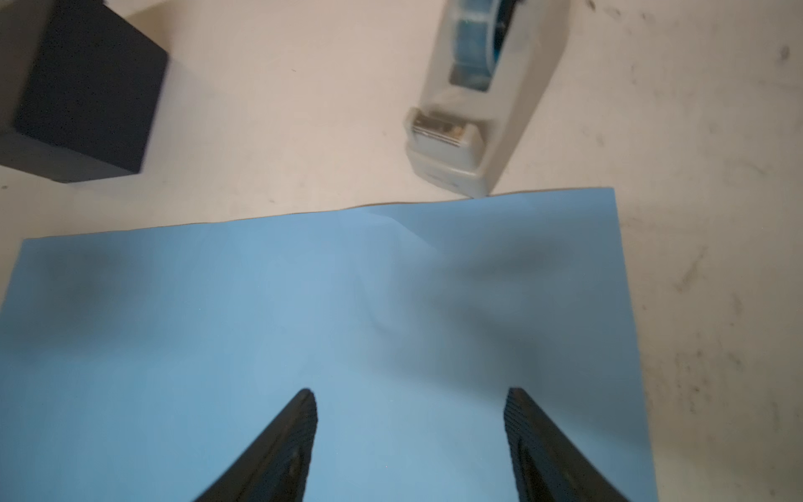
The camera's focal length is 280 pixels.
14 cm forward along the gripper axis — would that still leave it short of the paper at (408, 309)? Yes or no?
no
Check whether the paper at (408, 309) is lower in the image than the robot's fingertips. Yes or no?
no
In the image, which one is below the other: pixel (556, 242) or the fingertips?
the fingertips
